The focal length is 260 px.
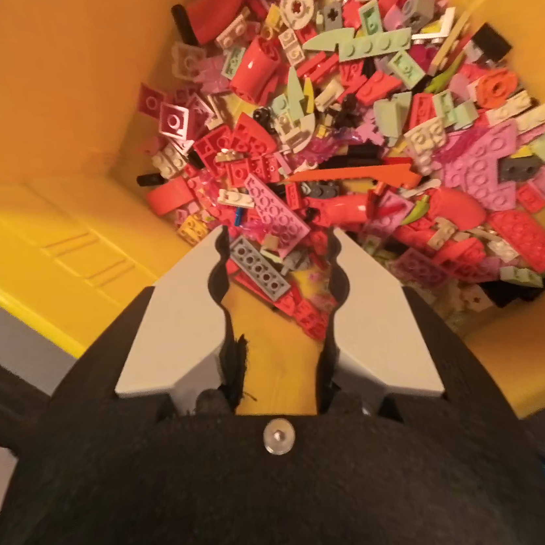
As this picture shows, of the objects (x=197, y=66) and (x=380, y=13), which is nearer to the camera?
(x=380, y=13)

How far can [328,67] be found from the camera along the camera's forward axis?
0.410 feet

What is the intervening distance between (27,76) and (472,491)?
18.7 cm

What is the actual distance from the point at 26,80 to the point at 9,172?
4.5 centimetres

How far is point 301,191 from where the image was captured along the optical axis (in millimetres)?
157

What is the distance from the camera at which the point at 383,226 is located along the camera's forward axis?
0.15 m

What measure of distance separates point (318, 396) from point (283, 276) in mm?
75

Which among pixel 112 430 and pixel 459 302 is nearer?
pixel 112 430

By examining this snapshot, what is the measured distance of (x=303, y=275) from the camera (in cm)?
18.4

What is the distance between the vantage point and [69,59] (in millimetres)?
113

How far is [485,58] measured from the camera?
11.0 centimetres

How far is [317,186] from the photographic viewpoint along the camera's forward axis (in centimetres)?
14.8

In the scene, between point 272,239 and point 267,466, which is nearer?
point 267,466

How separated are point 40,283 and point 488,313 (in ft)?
0.80

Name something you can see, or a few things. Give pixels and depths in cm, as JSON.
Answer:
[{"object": "grey holed plate", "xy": [259, 267], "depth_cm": 18.1}, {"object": "yellow plastic bin", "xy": [53, 248], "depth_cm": 12.8}]

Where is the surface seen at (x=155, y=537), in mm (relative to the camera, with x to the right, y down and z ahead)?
(-17, 39, 42)

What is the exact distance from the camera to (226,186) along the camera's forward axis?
168mm

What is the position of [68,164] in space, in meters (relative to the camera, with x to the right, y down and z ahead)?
(-0.115, -0.063, 0.151)
